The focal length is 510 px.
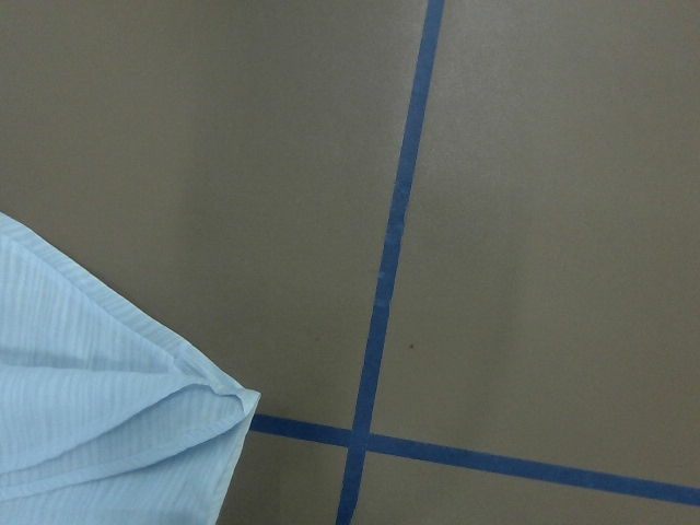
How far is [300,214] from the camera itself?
0.30 m

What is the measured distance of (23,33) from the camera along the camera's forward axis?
30.6 cm

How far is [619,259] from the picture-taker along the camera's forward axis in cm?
29.7

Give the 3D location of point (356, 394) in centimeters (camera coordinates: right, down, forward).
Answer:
(0.3, 7.6, 28.9)

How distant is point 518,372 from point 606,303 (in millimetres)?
66

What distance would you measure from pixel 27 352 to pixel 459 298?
0.820ft

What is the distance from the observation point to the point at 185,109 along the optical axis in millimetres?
303

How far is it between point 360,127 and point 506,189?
0.311 feet

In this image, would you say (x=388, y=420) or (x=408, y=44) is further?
(x=408, y=44)

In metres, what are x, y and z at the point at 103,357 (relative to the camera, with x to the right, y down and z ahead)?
(-0.141, 0.055, 0.288)

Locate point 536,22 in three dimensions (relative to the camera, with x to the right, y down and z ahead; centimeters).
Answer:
(11.4, -14.6, 31.0)

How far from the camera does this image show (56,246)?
0.29m

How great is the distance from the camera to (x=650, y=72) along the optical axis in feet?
1.01

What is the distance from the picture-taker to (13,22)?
1.007ft

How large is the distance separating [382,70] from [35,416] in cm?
28.3

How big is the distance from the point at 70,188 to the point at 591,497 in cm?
34.9

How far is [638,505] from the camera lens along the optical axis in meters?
0.28

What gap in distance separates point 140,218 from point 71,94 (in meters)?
0.09

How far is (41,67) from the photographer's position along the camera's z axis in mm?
304
